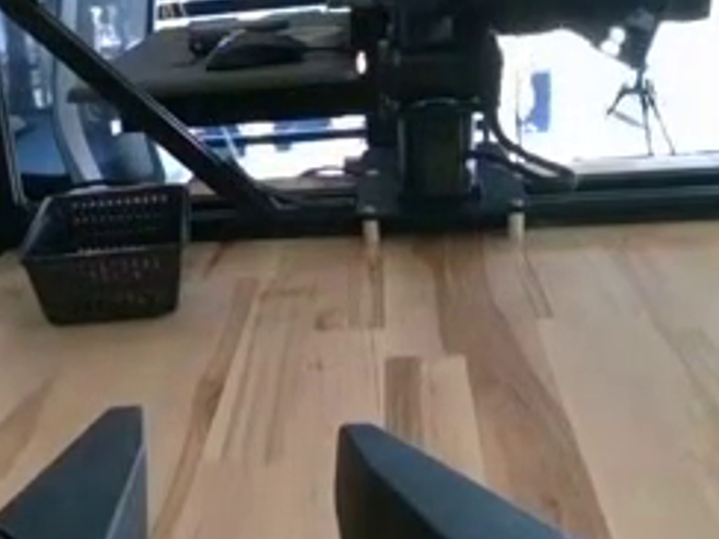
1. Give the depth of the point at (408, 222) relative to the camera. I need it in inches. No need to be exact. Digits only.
30
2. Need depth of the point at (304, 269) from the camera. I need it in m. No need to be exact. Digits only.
0.70
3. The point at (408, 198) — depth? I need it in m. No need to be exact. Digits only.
0.77
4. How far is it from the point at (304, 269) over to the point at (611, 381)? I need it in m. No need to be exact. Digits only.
0.25
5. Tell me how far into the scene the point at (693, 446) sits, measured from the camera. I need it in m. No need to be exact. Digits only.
0.46
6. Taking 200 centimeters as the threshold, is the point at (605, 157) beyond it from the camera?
No.
